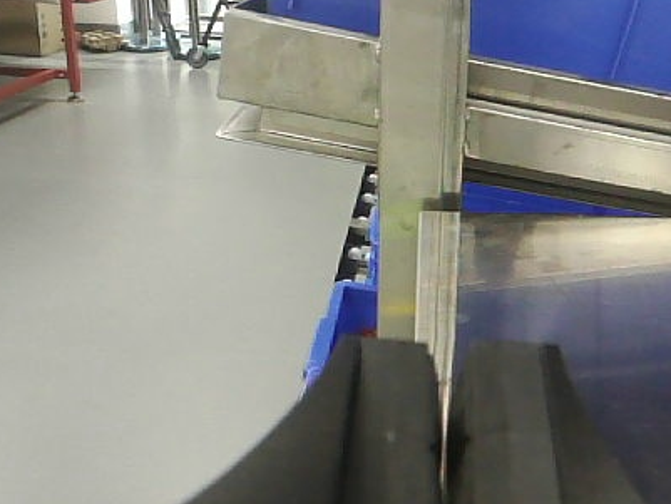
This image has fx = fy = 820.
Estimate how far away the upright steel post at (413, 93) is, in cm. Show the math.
Real size ~ 6.1 cm
Edge pixels: (381, 93), (466, 95)
Apparent size = sqrt((466 - 381)**2 + (95 - 93)**2) = 85 px
Distance = focal length * real size / apparent size = 820 * 6.1 / 85 = 58.8 cm
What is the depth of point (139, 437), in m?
1.45
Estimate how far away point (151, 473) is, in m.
1.41
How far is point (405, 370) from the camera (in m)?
0.11
